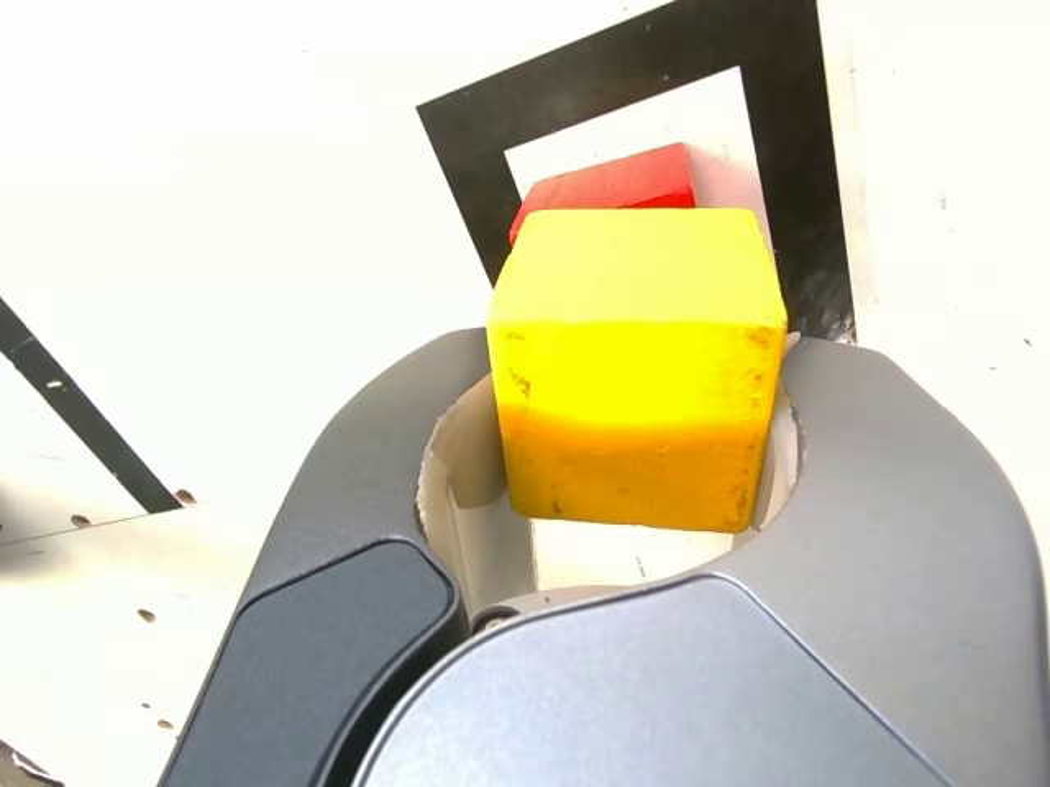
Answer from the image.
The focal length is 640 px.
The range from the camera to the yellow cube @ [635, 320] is 8.6 cm.
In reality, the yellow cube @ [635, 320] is 4.0 cm wide.
